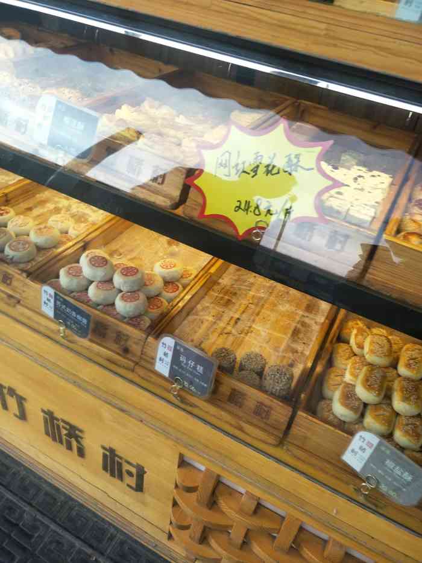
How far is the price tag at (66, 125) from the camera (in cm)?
58.0
